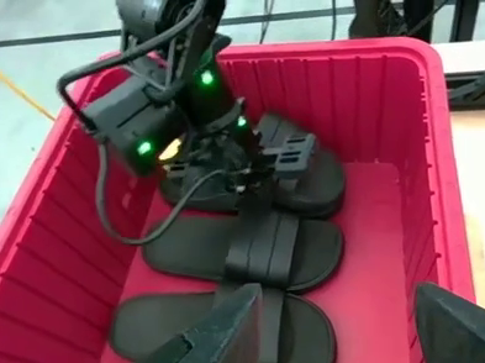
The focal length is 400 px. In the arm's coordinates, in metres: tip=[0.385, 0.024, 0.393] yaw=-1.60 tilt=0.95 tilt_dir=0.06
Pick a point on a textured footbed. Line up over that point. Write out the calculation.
Textured footbed: pixel (154, 315)
Where the gripper would land: below the image
Offset right in the image ≈ -0.241 m
Offset up in the image ≈ 0.143 m
Image right, in the arm's axes = (cos(yaw), sin(yaw)) = (cos(-1.60), sin(-1.60)) = (-0.029, -1.000)
Image up, in the arm's axes = (-sin(yaw), cos(yaw)) = (1.000, -0.029)
Move = offset right × image right + offset up × image up = -0.241 × (-0.029, -1.000) + 0.143 × (1.000, -0.029) = (0.150, 0.237) m
Target = tip + move = (0.385, 0.024) + (0.150, 0.237) = (0.535, 0.261) m
Length of the move = √(0.150² + 0.237²) = 0.280 m
Lined up before moving (within 0.02 m)? 0.280 ≥ 0.02, so no
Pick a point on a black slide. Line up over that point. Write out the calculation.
Black slide: pixel (267, 247)
Where the gripper would land: below the image
Offset right in the image ≈ -0.097 m
Offset up in the image ≈ 0.214 m
Image right, in the arm's axes = (cos(yaw), sin(yaw)) = (cos(-1.60), sin(-1.60)) = (-0.029, -1.000)
Image up, in the arm's axes = (-sin(yaw), cos(yaw)) = (1.000, -0.029)
Move = offset right × image right + offset up × image up = -0.097 × (-0.029, -1.000) + 0.214 × (1.000, -0.029) = (0.217, 0.091) m
Target = tip + move = (0.385, 0.024) + (0.217, 0.091) = (0.602, 0.115) m
Length of the move = √(0.217² + 0.091²) = 0.235 m
Lined up before moving (within 0.02 m)? 0.235 ≥ 0.02, so no
